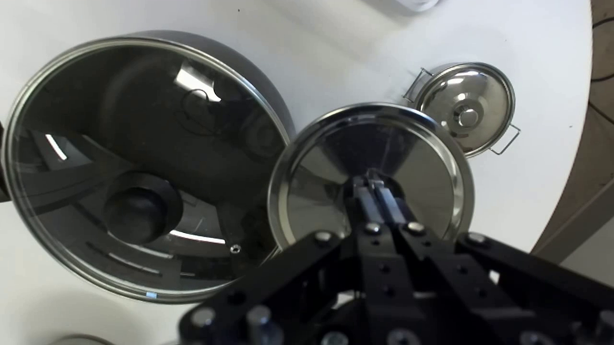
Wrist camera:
range to the silver lid at pixel (371, 145) ... 18.8 centimeters
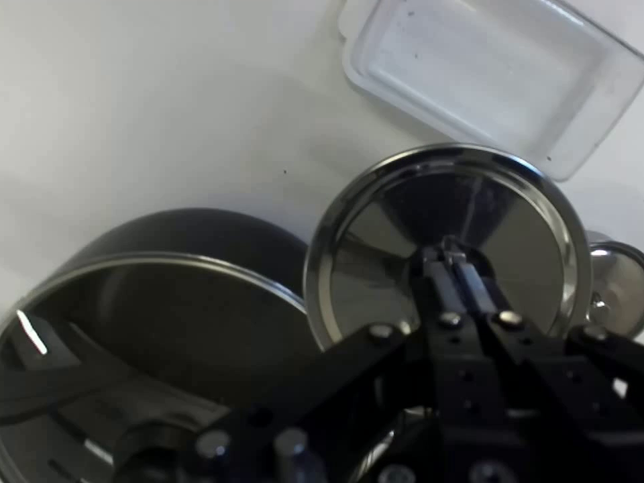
range to the spot at pixel (522, 235) ... 18.5 centimeters
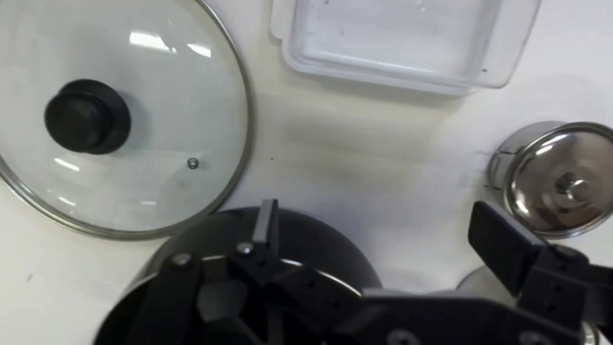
range to the silver lid at pixel (570, 178) ... 27.8 centimeters
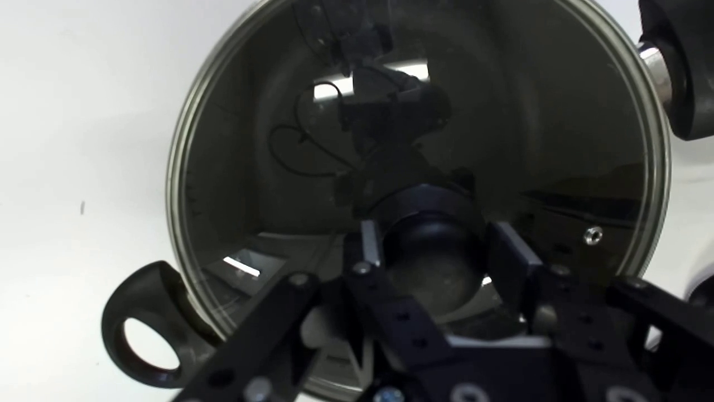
range to the spot at pixel (401, 291) ... 16.4 centimeters
